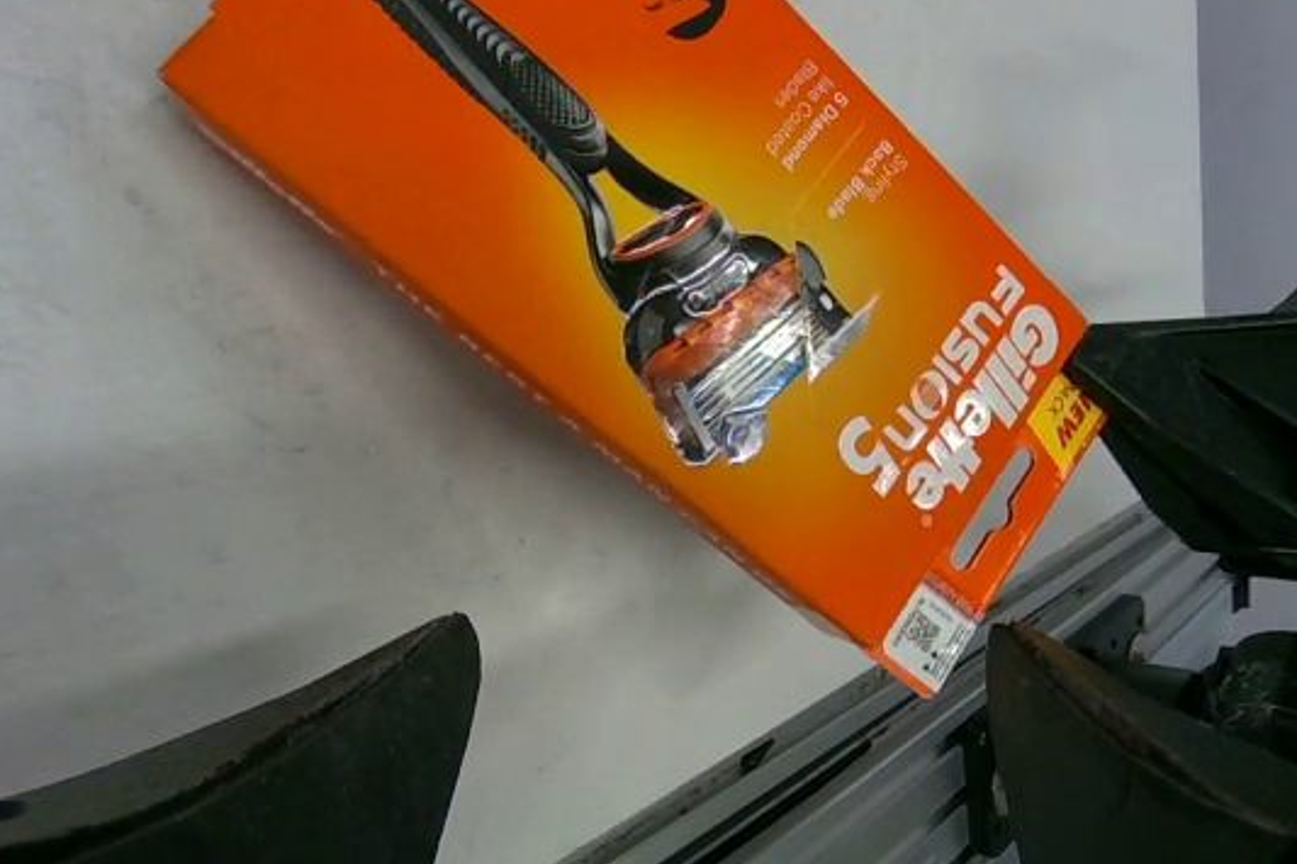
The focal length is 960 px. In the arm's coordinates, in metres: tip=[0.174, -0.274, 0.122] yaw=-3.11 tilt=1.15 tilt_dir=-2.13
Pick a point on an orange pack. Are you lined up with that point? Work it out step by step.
Orange pack: at (585, 137)
Going straight down, the gripper lands at: (389, 590)
Gap right in the image ≈ 0.011 m
Gap up in the image ≈ 0.092 m
Image right, in the arm's axes = (cos(yaw), sin(yaw)) = (cos(-3.11), sin(-3.11)) = (-1.000, -0.032)
Image up, in the arm's axes = (-sin(yaw), cos(yaw)) = (0.032, -1.000)
Move = gap right × image right + gap up × image up = 0.011 × (-1.000, -0.032) + 0.092 × (0.032, -1.000) = (-0.008, -0.092) m
New position = tip + move = (0.174, -0.274) + (-0.008, -0.092) = (0.166, -0.366) m
Length of the move = √((-0.008)² + (-0.092)²) = 0.092 m
Lined up (within 0.02 m)? 0.092 ≥ 0.02, so no
